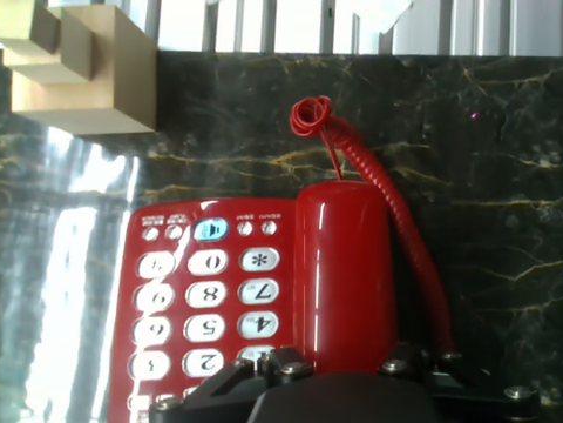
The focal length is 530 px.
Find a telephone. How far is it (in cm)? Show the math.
Location: (258, 274)
Edge pixels: (121, 282), (412, 221)
Size in the image = sqrt((412 - 121)^2 + (282 - 221)^2) = 297 px
Physical size ≈ 17.6 cm
Distance from the camera = focal length * physical size / size in the image = 530 * 17.6 / 297 = 31.4 cm
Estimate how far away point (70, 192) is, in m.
0.352
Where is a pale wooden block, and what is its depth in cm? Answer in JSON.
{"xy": [101, 106], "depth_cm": 29.6}
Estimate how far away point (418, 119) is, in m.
0.350
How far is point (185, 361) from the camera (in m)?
0.295
